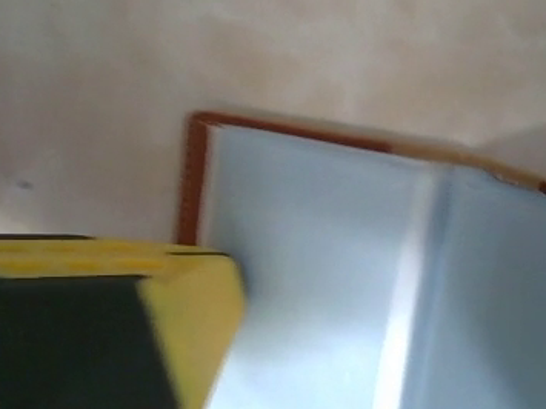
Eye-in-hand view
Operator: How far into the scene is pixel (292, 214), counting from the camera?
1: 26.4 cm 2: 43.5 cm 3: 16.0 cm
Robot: 3
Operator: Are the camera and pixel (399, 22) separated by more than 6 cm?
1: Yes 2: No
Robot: 1
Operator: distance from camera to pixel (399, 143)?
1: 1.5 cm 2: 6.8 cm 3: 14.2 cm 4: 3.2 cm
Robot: 3
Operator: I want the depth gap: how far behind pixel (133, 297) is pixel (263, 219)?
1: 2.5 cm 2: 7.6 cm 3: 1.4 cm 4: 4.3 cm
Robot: 4
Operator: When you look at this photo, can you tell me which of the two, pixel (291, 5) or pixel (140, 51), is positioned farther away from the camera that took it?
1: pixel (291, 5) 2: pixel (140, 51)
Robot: 2
